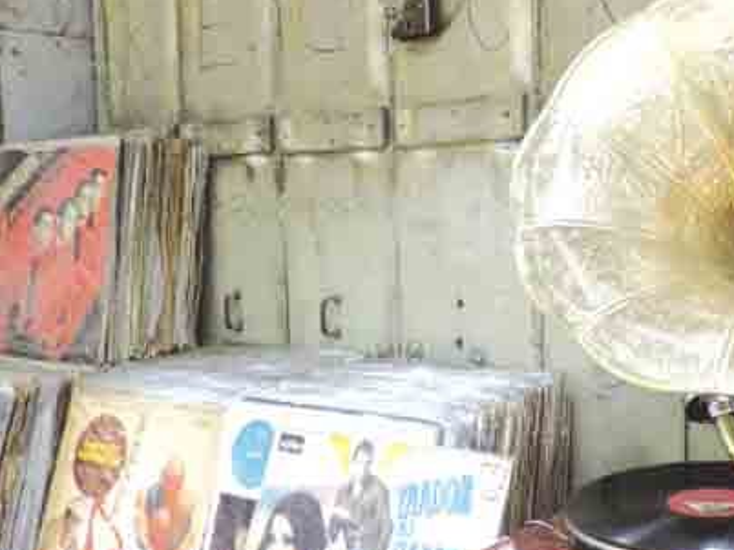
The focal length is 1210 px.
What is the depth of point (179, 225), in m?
1.756
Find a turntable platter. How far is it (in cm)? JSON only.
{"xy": [716, 518], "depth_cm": 103.3}
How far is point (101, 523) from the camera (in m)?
1.479
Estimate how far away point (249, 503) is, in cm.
133.6
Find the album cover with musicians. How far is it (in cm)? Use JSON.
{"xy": [126, 528], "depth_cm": 145.2}
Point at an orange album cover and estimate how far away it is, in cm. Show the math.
Pixel: (55, 253)
Opposite edges: (39, 357), (73, 139)
Apparent size = √((73 - 39)² + (357 - 139)²) = 221 px
Actual size ≈ 31.7 cm
Depth = focal length × actual size / apparent size = 1210 × 31.7 / 221 = 173.6 cm
